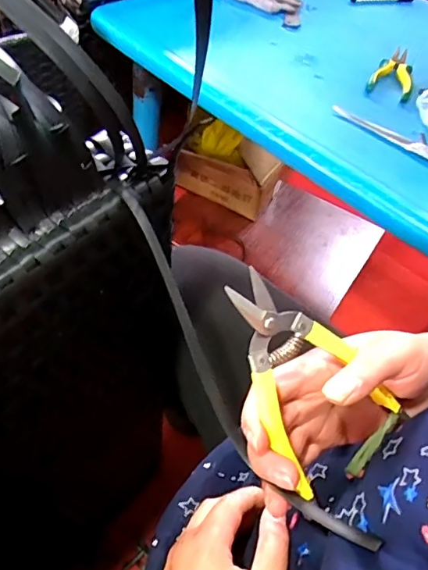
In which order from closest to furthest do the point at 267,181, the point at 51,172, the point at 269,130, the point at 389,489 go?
the point at 389,489
the point at 51,172
the point at 269,130
the point at 267,181

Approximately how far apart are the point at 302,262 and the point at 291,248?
0.048 m

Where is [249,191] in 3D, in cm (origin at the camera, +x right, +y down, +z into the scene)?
(8.9, -24.1, 125.1)

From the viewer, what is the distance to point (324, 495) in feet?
1.067

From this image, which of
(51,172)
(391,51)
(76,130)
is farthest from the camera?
(76,130)

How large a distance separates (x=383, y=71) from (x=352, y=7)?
0.288 m

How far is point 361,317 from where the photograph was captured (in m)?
1.206

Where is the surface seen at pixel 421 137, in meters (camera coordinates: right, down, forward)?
(0.308, -0.220, 0.744)

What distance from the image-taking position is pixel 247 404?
264mm

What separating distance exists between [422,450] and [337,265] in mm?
1057

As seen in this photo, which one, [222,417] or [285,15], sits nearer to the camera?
[222,417]

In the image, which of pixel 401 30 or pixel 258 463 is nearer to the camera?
pixel 258 463

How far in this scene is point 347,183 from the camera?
0.661 m

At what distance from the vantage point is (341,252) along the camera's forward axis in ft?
4.283

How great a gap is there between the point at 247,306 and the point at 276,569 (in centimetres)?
16.6

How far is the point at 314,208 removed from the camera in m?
1.347

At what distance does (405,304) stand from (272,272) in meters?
0.328

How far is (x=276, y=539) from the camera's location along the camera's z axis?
1.003 feet

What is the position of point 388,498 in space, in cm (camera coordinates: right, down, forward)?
(8.5, 10.5, 24.0)

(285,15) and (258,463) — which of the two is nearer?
(258,463)

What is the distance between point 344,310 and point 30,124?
1.057 metres

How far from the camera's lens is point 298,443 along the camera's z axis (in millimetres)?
309

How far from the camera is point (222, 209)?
137.4 cm
